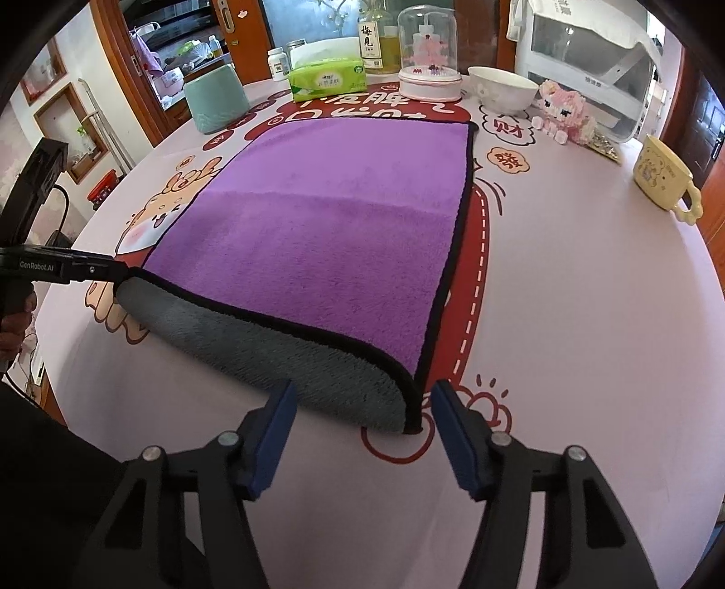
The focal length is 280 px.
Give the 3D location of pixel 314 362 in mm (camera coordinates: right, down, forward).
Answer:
(-26, 27, 146)

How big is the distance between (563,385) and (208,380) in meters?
0.235

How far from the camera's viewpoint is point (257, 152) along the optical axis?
0.960 ft

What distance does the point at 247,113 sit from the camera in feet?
1.338

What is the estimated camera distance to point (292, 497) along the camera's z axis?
5.04 inches

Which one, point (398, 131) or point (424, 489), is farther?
point (398, 131)

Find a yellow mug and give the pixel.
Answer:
[661, 179]

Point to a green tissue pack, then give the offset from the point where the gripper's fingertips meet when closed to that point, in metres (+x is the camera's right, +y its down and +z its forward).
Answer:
(326, 76), offset (-0.064, -0.436, 0.213)

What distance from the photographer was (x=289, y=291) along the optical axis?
18.6 centimetres

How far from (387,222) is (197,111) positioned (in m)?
0.456

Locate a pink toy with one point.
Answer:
(566, 113)

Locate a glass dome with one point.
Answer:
[428,59]

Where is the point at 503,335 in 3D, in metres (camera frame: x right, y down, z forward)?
(0.088, 0.015, 0.158)

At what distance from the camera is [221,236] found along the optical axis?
0.224 meters

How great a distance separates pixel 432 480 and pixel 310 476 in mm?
67

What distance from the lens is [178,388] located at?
165 millimetres

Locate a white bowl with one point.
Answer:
(503, 91)

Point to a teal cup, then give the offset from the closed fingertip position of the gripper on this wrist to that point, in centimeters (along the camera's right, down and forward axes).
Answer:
[215, 99], offset (-26.3, -41.0, 19.9)

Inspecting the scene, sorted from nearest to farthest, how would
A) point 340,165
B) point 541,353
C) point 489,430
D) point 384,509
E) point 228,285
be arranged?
1. point 489,430
2. point 384,509
3. point 541,353
4. point 228,285
5. point 340,165

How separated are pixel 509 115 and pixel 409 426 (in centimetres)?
45.1

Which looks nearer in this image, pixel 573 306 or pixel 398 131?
pixel 573 306

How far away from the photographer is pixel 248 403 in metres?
0.157

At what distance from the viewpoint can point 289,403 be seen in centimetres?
10.5
